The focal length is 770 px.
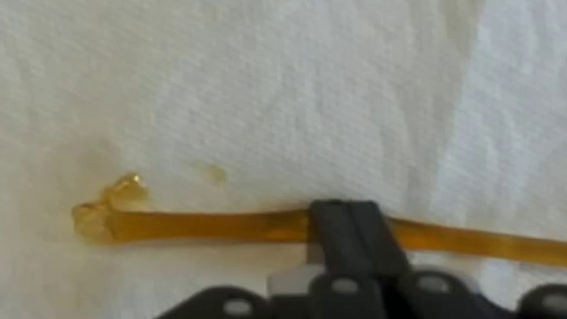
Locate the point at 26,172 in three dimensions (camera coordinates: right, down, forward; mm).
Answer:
(-59, 3, 171)

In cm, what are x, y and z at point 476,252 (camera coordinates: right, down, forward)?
(4.4, 2.2, 18.6)

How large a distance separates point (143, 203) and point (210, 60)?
3.6cm

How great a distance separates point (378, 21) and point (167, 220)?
6.5 centimetres

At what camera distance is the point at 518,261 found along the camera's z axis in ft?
0.614

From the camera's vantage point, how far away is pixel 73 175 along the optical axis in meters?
0.172

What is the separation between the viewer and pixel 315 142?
17.5cm

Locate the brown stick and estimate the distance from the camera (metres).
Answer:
(484, 243), 0.185 metres

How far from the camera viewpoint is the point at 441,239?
0.603 ft

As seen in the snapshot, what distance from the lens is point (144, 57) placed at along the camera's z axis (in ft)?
0.549

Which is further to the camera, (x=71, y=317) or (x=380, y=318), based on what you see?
(x=71, y=317)

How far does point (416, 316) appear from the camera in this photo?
0.123 m

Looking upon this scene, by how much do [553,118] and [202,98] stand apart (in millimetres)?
79

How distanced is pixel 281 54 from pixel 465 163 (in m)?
0.049

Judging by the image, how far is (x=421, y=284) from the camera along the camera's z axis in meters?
0.131

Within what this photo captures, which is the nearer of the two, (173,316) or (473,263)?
(173,316)

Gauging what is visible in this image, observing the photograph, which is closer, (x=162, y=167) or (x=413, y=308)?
(x=413, y=308)

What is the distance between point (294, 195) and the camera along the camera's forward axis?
178 mm
